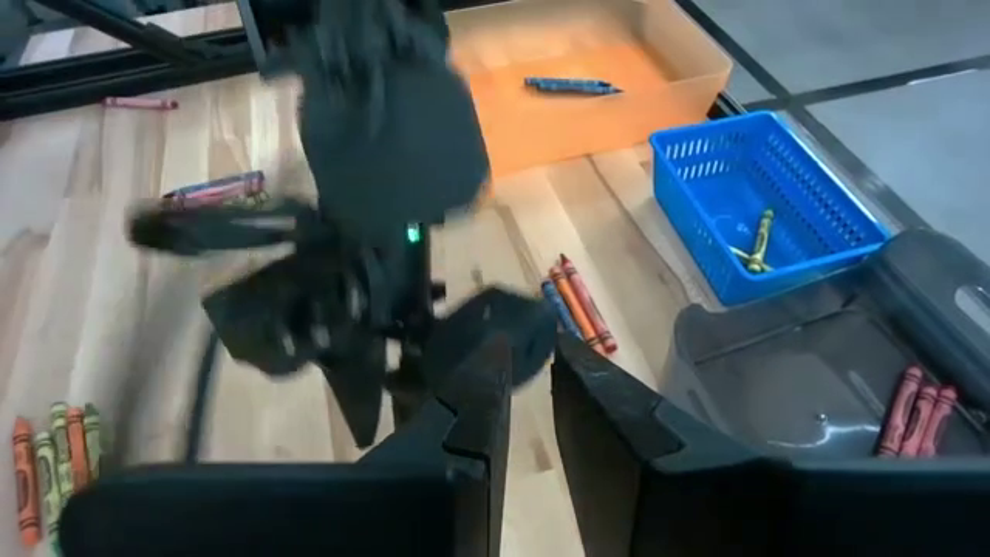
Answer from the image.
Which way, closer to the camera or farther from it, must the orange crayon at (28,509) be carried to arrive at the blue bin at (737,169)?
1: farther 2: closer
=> 1
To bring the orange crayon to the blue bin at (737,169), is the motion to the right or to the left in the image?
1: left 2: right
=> 2
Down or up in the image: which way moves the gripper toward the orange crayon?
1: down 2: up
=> 1
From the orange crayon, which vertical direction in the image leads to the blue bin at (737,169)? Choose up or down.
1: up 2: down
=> 1
